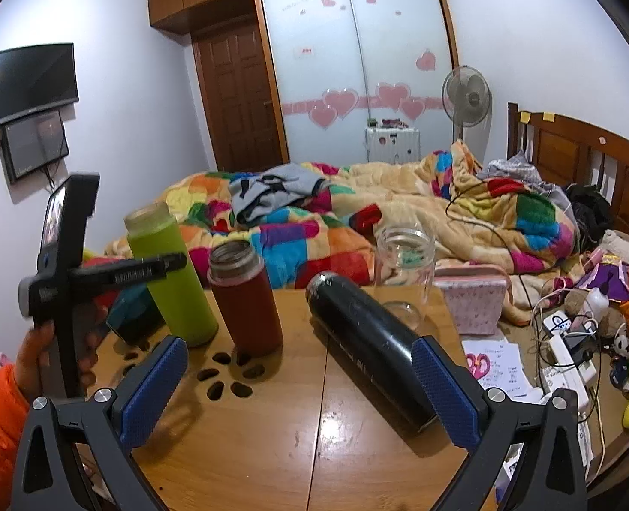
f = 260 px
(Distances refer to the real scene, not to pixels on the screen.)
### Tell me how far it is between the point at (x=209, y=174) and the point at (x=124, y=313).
I'd say 97.0 centimetres.

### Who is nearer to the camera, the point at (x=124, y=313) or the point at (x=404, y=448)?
It's the point at (x=404, y=448).

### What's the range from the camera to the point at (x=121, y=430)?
5.1 centimetres.

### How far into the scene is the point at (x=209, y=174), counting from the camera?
I'd estimate 112.0 centimetres.

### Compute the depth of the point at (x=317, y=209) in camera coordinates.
80.8 centimetres from the camera.

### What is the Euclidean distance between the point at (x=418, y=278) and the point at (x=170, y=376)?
That's roughly 23.8 centimetres.

